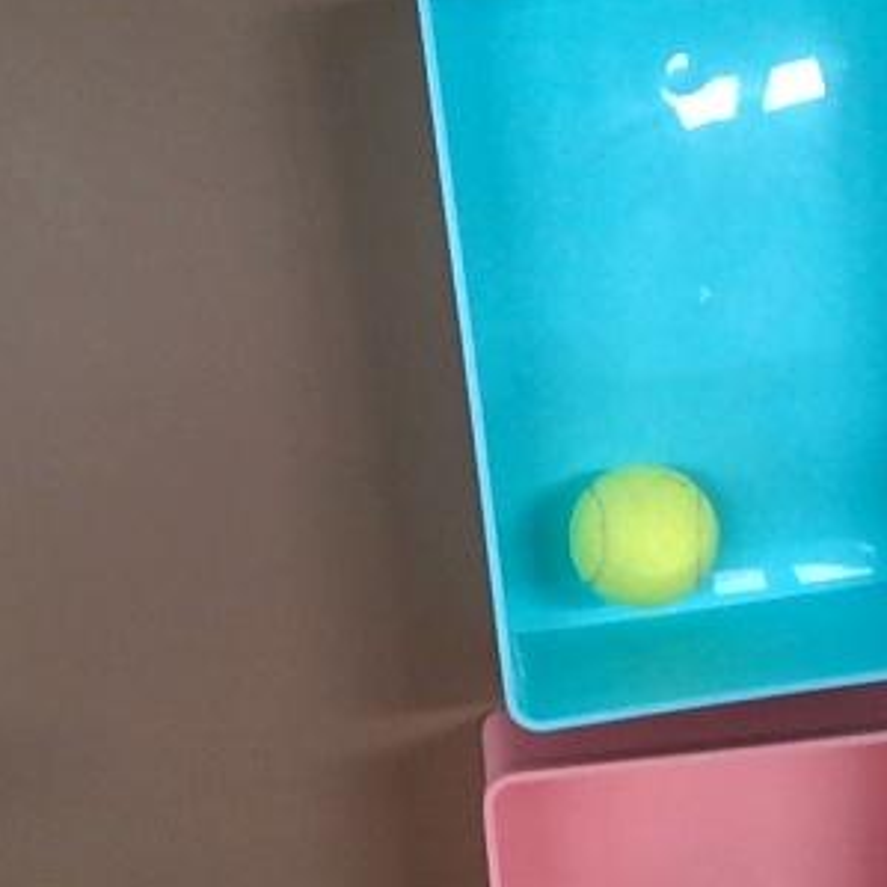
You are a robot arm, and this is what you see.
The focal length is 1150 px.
**To bring the tennis ball to the pink bin at (832, 846), is the motion to the right or to the left in the image?**
right

**Is the tennis ball narrow enough to fit in a gripper that opens to 4 cm?**
Nope

**Express, in the camera's frame, the shift needed to bring the blue bin at (754, 90) to the location of the tennis ball at (642, 520): left/right, up/down, forward/back. (Unit: centimetres) Positive means right and up and forward.**
(-5.2, -19.5, -0.2)

**Up or down: where is the blue bin at (754, 90) in the image relative to the pink bin at (832, 846)?**
up

